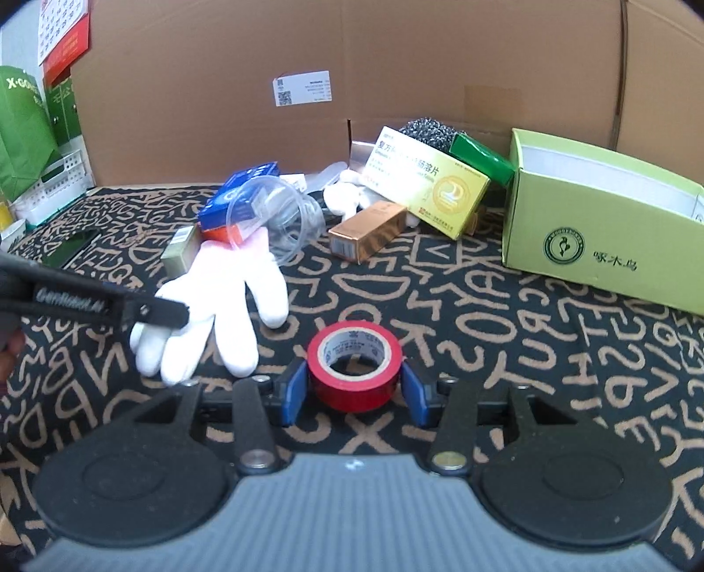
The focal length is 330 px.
Measured from the camera, the surface at column 78, row 333 is 0.20 meters away.
From where the picture was taken, the surface at column 241, row 62 is about 0.36 meters away.
Looking at the surface at column 485, row 31 and the surface at column 441, row 452, the one further back is the surface at column 485, row 31.
The surface at column 370, row 419 lies at roughly 0.16 meters from the camera.
